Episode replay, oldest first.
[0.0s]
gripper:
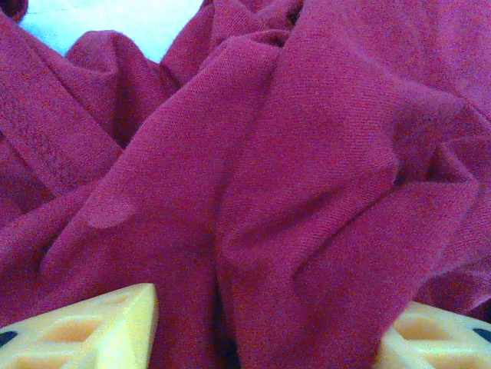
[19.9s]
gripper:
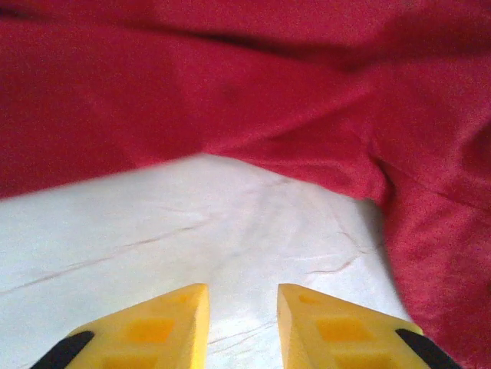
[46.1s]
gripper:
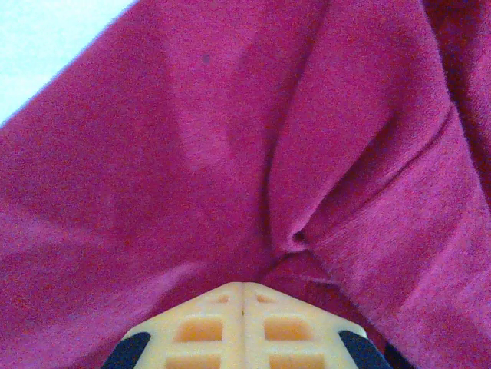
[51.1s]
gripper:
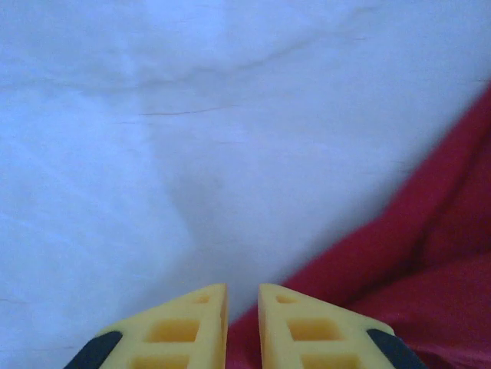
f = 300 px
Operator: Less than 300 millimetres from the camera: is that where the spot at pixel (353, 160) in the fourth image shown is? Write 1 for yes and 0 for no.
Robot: 1
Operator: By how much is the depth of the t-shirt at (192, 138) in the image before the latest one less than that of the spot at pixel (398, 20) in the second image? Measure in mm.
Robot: 35 millimetres
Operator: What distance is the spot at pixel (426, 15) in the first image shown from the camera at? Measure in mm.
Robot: 138 millimetres
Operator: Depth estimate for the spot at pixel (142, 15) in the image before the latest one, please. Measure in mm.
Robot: 85 millimetres
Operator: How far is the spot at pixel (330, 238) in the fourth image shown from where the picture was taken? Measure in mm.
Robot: 133 millimetres
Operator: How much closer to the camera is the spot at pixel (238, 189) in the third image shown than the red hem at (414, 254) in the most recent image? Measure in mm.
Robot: 21 millimetres
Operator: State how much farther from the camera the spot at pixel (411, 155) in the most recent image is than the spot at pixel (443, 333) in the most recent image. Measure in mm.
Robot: 41 millimetres
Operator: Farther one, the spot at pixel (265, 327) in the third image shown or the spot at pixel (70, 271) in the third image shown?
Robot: the spot at pixel (70, 271) in the third image shown
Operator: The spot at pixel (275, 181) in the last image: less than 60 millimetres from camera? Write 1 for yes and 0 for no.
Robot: 0
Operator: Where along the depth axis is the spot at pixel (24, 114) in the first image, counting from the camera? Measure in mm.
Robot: 96 millimetres
